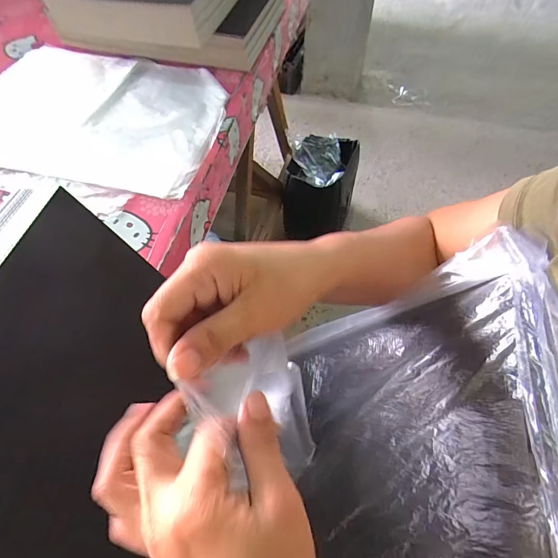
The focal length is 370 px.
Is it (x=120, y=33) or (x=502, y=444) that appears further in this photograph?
(x=120, y=33)

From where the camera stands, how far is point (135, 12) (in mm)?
535

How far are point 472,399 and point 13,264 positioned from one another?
37.1 centimetres

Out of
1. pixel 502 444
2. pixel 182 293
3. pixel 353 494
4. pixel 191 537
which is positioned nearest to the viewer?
pixel 191 537

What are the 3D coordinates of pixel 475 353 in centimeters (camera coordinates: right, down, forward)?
(13.4, 5.1, 25.3)

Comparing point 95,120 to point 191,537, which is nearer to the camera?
point 191,537

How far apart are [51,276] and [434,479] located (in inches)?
13.58

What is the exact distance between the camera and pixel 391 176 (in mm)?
1775

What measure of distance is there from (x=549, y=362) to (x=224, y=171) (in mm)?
504

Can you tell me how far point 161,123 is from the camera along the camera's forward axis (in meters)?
0.587

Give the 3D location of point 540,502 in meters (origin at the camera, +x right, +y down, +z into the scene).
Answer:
(0.134, 0.115, 0.191)

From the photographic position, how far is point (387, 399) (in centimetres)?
29.8

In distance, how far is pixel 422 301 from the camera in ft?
1.011

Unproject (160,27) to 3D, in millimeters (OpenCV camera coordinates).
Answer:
(-178, -377, 555)

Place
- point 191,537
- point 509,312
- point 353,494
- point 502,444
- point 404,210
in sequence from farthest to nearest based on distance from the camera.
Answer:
point 404,210 → point 353,494 → point 509,312 → point 502,444 → point 191,537

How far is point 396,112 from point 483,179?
587mm

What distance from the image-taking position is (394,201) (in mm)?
1690

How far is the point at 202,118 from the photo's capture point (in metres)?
0.585

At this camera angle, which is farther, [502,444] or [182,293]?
[502,444]

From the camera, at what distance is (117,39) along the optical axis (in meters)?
0.607

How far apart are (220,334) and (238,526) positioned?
0.271 ft

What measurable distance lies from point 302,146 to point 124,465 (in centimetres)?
128.1

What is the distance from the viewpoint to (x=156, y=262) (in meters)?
0.445
